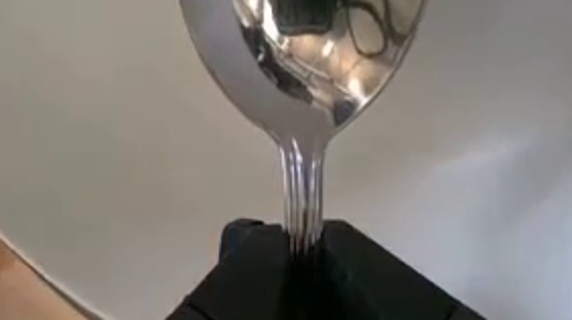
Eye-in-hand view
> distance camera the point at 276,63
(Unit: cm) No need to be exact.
9 cm
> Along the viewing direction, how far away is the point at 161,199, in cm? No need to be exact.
21 cm
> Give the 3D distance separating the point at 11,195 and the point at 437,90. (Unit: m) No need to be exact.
0.18 m
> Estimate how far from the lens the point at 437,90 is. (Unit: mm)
145 mm
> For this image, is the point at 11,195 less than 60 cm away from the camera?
yep
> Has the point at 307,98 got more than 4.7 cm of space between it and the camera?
yep
